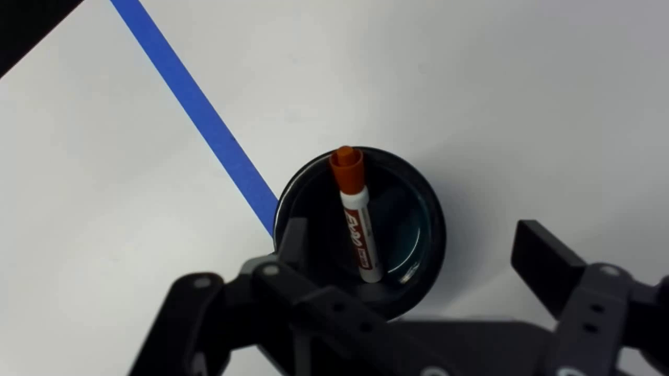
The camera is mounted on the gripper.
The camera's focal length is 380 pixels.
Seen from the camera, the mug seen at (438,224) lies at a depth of 0.22 metres.
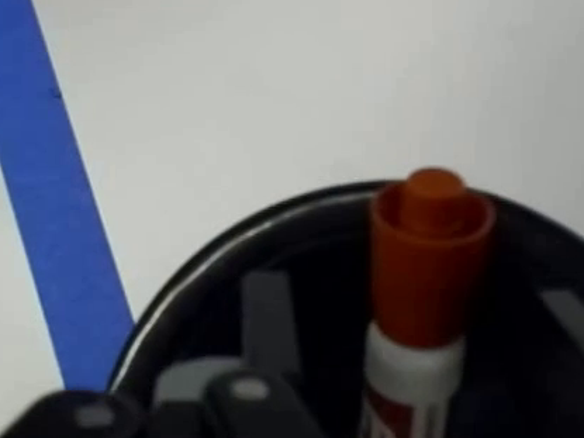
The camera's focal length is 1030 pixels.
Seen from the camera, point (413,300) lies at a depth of 0.17 metres.
